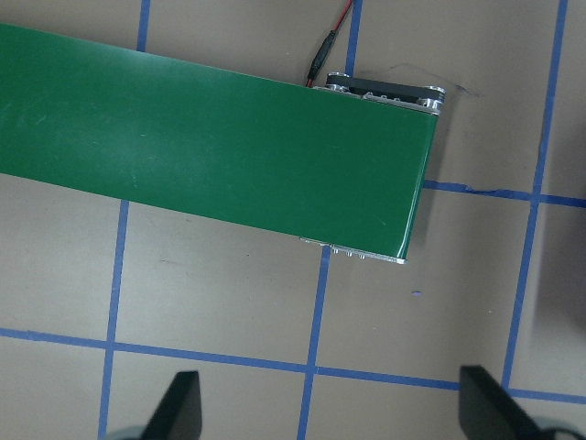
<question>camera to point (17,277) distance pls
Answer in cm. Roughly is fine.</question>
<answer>51</answer>
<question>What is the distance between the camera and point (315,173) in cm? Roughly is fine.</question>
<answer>43</answer>
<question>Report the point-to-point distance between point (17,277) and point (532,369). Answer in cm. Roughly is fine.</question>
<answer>64</answer>
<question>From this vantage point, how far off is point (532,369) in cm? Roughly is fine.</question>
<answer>52</answer>
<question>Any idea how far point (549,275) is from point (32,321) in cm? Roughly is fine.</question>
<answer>63</answer>
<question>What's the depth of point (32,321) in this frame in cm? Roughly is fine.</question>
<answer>51</answer>
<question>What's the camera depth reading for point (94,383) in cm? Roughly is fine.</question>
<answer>52</answer>
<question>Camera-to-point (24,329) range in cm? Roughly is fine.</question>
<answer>51</answer>
